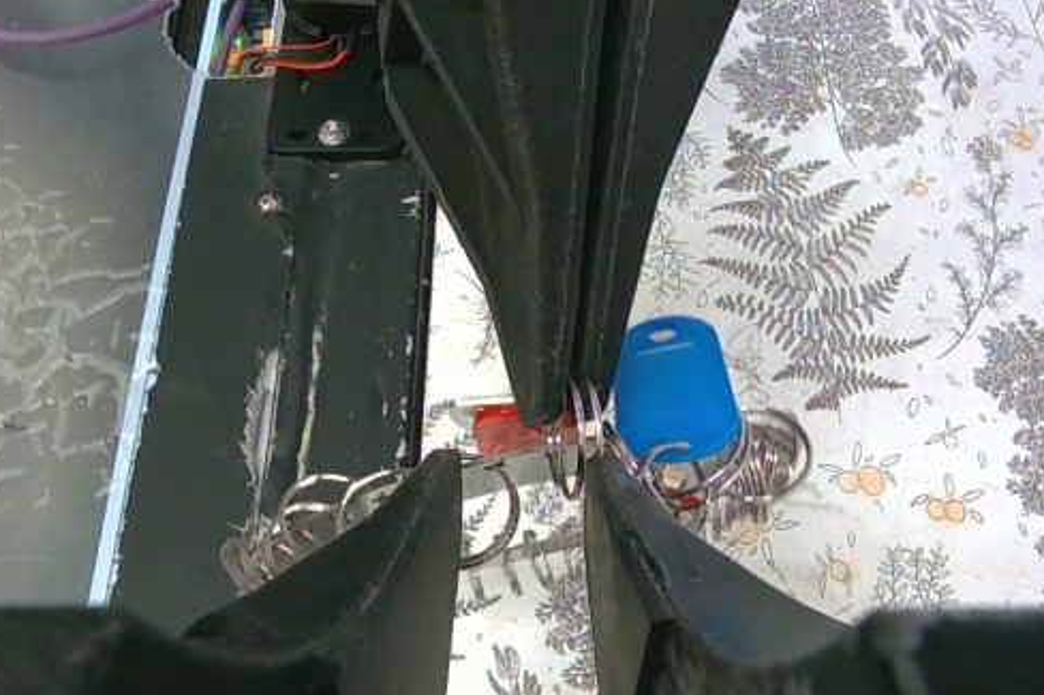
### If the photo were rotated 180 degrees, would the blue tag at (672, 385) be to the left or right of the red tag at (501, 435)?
left

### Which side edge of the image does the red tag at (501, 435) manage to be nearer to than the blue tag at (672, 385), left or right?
left

